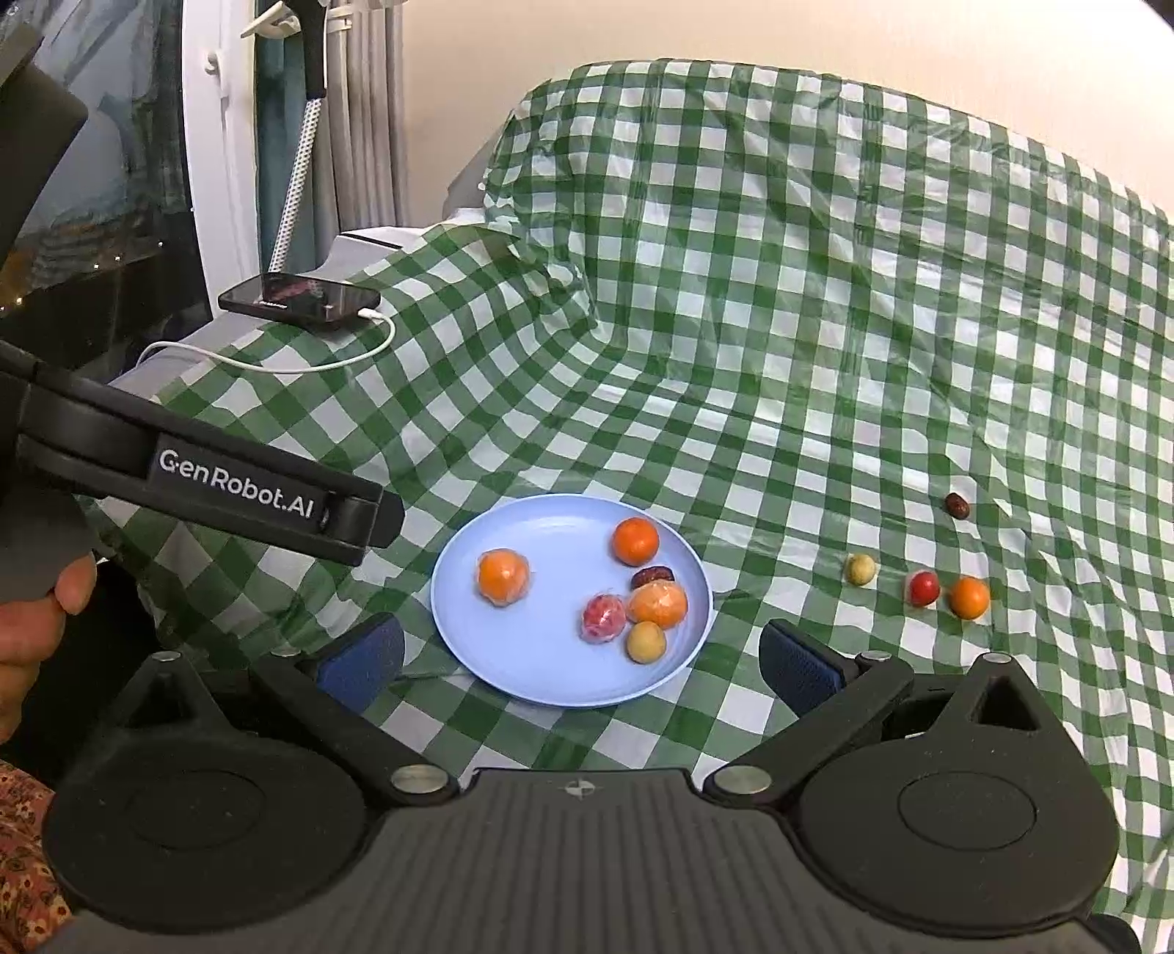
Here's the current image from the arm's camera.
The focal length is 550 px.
Turn this photo 90° to the right: does the yellow fruit at (860, 569) end up above or below the wrapped red fruit at (602, 618)?
below
Suppose the wrapped orange at (503, 575) got nudged directly toward the yellow fruit at (860, 569). Would it move to the right or left in the image?
right
Should the robot plan a wider path for the wrapped orange at (503, 575) than for the light blue plate at (527, 660)?
no
Camera's view: is rightward or leftward the way to push the black phone so it ends up touching the wrapped red fruit at (602, 618)?
rightward
If the black phone drifted to the left in the image and the dark date didn't move, would the two get closer horizontally?
no
If the wrapped red fruit at (602, 618) and the light blue plate at (527, 660) were each laid flat in a case, which would need the longer case, the wrapped red fruit at (602, 618) or the light blue plate at (527, 660)?
the light blue plate
